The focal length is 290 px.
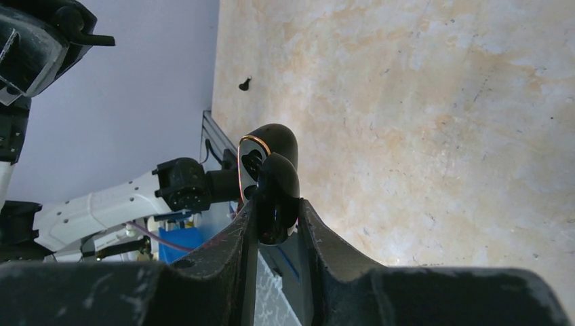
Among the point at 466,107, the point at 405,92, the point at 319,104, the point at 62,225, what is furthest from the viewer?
the point at 62,225

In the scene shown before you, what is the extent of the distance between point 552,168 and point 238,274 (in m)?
0.190

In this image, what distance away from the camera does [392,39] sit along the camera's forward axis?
0.256m

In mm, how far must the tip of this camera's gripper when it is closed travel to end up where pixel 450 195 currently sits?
147

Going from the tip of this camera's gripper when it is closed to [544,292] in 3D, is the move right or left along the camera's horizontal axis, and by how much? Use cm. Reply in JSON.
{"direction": "right", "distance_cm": 3.3}

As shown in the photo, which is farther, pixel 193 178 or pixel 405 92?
pixel 193 178

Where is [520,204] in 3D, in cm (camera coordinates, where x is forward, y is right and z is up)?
(18.2, 14.6, -2.5)

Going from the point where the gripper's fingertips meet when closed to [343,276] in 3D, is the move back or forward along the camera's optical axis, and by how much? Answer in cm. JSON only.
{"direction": "back", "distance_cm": 9.0}

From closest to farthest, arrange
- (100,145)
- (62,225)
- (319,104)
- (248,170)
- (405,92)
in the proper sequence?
(248,170) < (405,92) < (319,104) < (62,225) < (100,145)

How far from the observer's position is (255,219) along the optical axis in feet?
0.400

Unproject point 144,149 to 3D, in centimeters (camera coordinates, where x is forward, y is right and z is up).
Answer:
(77.1, -37.8, 4.2)

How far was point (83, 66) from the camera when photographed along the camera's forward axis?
0.622 m

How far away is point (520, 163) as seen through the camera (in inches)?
7.11

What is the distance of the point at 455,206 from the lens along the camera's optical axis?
0.716ft

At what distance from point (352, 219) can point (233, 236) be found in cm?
24.2

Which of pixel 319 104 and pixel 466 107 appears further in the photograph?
pixel 319 104

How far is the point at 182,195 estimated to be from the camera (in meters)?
0.481

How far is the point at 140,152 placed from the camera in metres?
0.770

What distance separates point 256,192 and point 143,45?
664mm

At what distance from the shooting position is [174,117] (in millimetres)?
768

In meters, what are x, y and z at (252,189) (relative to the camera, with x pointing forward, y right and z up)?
(0.150, -0.018, -0.013)

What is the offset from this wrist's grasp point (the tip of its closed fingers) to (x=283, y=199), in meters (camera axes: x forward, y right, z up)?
(-0.016, 0.002, 0.005)

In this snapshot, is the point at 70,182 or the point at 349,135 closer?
the point at 349,135

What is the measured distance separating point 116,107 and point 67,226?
13.51 inches

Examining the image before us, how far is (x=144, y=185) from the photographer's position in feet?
1.560

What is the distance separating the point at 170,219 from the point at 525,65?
92.2 centimetres

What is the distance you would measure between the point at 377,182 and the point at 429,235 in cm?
6.7
